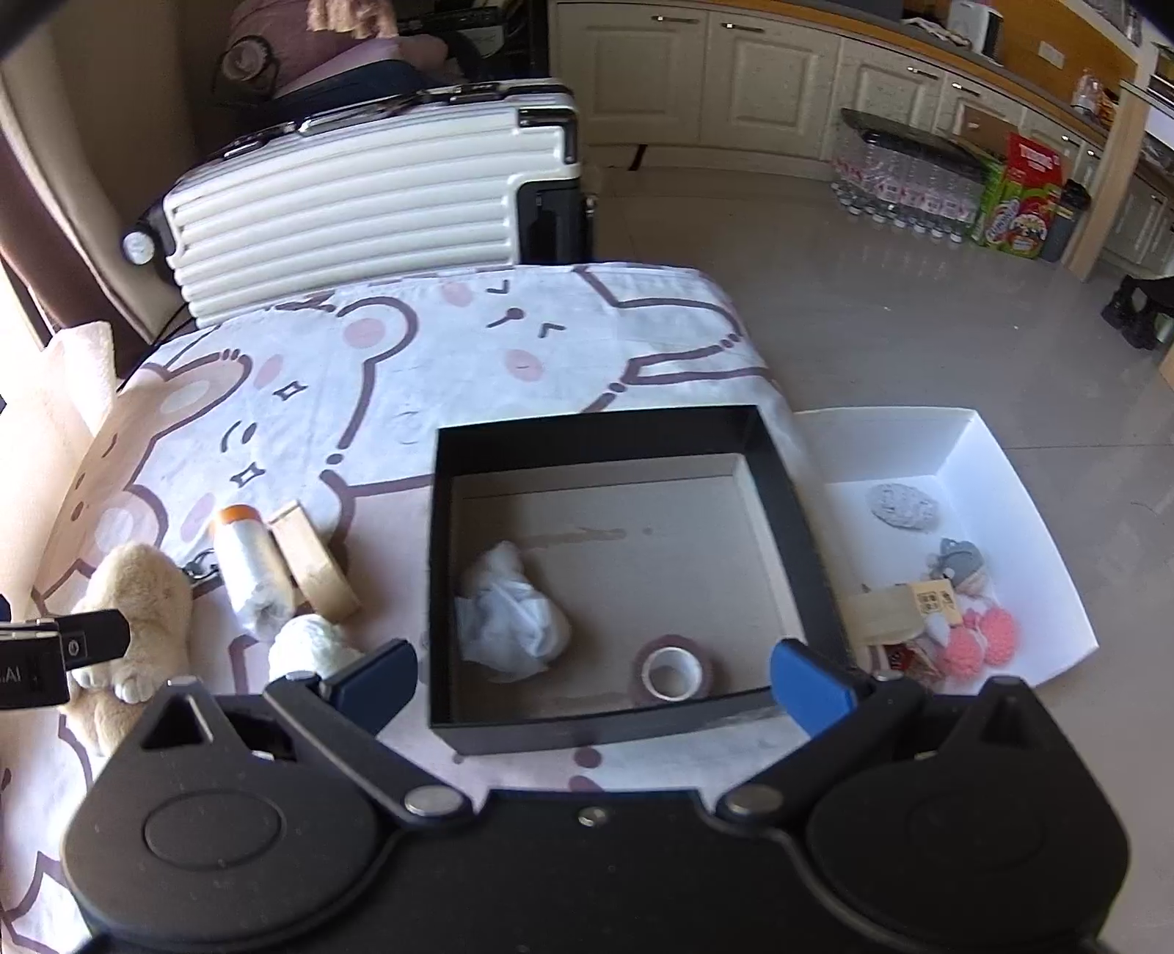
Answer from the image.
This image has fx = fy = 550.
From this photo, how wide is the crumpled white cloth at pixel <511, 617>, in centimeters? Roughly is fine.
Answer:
About 5 cm.
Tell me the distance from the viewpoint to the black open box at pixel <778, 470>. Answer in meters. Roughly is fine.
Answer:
About 0.31 m.
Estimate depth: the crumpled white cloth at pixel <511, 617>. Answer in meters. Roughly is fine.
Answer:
About 0.27 m.
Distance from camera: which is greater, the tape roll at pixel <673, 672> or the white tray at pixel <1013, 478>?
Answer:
The white tray.
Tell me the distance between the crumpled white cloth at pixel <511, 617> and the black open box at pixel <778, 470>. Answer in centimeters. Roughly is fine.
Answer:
About 17 cm.
